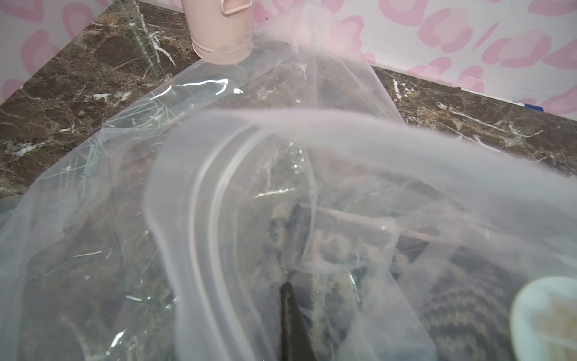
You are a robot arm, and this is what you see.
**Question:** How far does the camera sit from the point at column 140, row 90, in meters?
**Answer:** Approximately 0.268 meters.

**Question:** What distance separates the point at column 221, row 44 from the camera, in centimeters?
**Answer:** It's roughly 27.7 centimeters from the lens.

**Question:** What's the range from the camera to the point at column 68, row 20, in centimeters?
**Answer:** Depth: 32.0 centimeters.

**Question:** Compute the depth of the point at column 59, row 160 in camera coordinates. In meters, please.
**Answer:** 0.218 meters from the camera.

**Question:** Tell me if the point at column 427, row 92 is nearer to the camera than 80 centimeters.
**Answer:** Yes

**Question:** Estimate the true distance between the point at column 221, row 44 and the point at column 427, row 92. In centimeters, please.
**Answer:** I get 32.1 centimeters.

